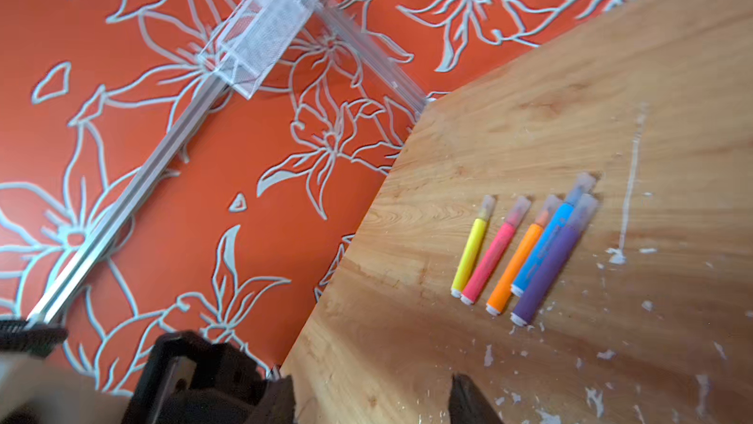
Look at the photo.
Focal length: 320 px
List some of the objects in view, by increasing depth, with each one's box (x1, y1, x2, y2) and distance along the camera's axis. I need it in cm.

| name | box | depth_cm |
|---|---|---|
| purple marker | [511, 194, 598, 327] | 30.0 |
| blue marker | [511, 172, 596, 297] | 32.0 |
| orange marker | [486, 195, 561, 316] | 32.4 |
| pink marker | [460, 197, 531, 305] | 36.0 |
| yellow marker | [451, 195, 495, 298] | 38.9 |

